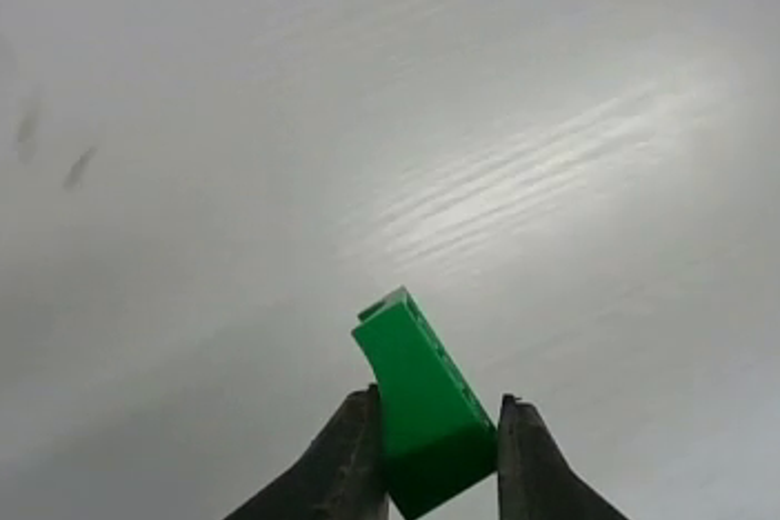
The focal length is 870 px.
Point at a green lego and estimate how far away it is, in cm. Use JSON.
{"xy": [438, 432], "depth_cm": 14.2}
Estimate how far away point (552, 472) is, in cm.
10.8
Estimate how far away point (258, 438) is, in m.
0.26
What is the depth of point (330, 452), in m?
0.12
